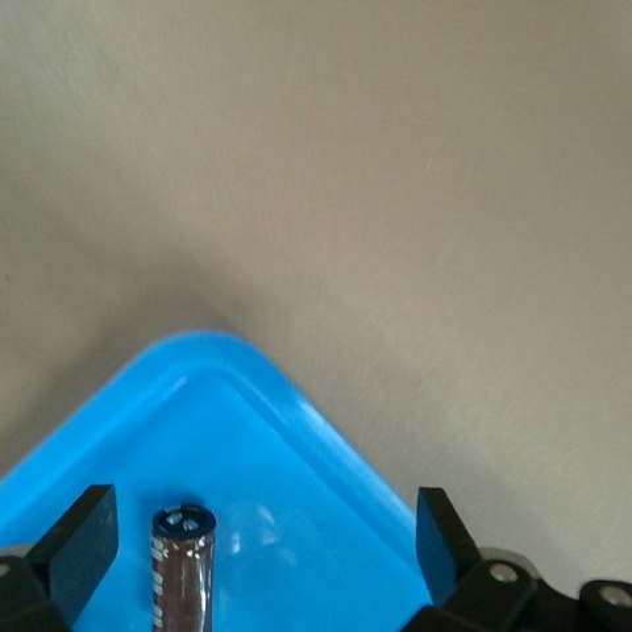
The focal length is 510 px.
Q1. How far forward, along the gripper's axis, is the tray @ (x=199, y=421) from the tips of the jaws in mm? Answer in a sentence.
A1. The approach-axis offset between the TCP and the tray @ (x=199, y=421) is 76 millimetres.

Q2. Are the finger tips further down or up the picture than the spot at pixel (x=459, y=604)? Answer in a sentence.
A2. In the picture, the finger tips appear further up.

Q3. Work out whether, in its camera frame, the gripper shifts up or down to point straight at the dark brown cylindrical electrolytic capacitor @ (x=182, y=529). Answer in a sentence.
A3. Aiming the end effector at the dark brown cylindrical electrolytic capacitor @ (x=182, y=529) requires, in the camera image, a move down.

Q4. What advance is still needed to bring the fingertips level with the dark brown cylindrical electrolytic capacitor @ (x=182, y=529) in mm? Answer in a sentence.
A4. The gripper's remaining advance to be level with the dark brown cylindrical electrolytic capacitor @ (x=182, y=529) is 60 millimetres.

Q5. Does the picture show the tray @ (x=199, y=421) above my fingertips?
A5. Yes.

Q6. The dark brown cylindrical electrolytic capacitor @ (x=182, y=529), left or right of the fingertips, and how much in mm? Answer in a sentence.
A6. For the fingers to line up with the dark brown cylindrical electrolytic capacitor @ (x=182, y=529), the hand should shift 42 millimetres to the left.

